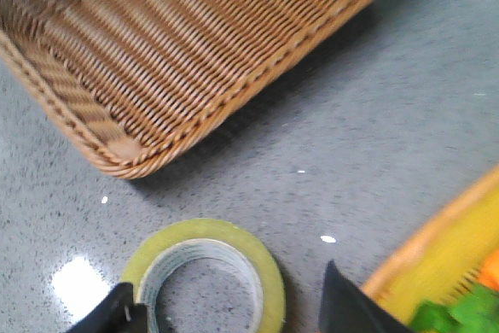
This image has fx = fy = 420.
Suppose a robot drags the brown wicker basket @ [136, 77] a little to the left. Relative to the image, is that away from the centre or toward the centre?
away from the centre
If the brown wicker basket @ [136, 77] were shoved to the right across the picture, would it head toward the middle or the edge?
the middle
